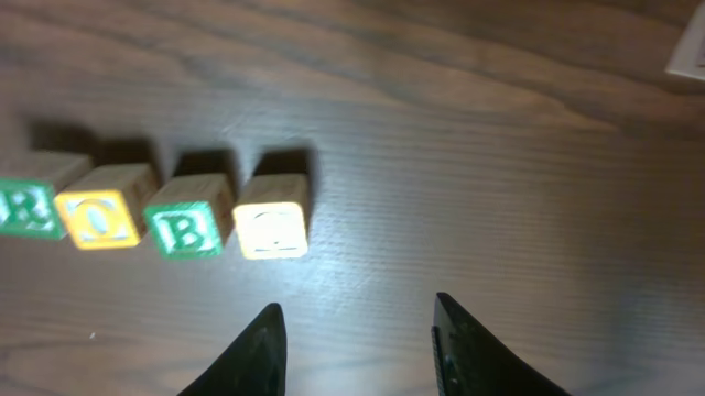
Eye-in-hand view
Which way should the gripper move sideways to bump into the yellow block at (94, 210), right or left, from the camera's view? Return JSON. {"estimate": "left"}
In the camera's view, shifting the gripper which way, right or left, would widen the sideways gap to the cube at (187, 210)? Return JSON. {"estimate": "right"}
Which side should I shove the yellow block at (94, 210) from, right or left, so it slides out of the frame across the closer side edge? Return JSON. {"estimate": "right"}
